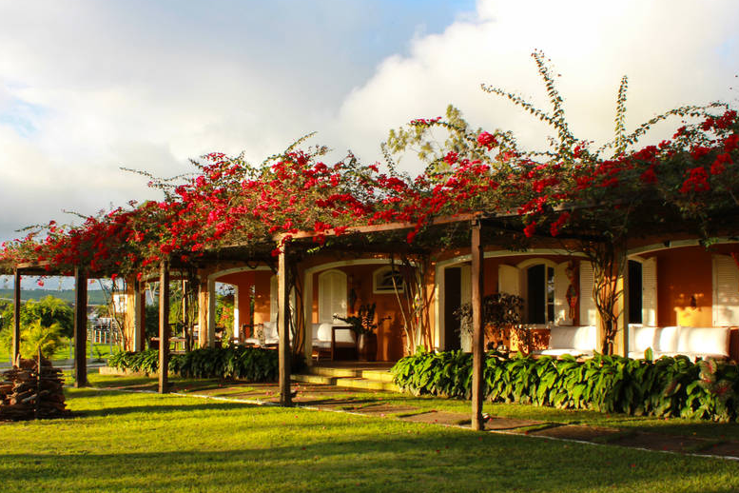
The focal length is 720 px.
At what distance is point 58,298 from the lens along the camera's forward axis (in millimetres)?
23570

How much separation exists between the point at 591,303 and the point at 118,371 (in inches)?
414

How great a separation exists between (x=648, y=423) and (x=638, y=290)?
502 cm

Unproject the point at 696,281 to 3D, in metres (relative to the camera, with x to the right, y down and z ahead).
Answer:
(5.31, 0.56, 11.62)

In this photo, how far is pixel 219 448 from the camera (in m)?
7.01

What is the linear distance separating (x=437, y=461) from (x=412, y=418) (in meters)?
2.52

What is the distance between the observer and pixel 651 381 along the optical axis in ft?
28.3

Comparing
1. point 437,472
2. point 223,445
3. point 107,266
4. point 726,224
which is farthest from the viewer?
point 107,266

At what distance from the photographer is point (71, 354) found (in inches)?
946

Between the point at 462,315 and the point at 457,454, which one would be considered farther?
the point at 462,315

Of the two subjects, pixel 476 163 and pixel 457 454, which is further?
pixel 476 163

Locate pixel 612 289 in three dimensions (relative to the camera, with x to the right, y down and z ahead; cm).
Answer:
(354, 63, 1047)

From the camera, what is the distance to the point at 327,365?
14612 mm

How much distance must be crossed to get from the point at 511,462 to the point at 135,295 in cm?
1356

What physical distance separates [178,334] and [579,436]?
15793 millimetres

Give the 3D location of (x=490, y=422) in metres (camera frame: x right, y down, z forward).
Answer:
(1.41, 2.04, 8.29)

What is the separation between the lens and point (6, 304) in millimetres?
21452

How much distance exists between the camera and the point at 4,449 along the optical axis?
23.9 feet

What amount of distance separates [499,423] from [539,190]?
2794 millimetres

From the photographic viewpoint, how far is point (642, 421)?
26.8 feet

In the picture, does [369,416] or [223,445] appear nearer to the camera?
[223,445]

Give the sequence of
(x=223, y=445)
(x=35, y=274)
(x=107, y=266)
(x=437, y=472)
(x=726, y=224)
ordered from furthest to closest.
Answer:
(x=35, y=274) → (x=107, y=266) → (x=726, y=224) → (x=223, y=445) → (x=437, y=472)

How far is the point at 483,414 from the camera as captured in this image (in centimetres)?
828
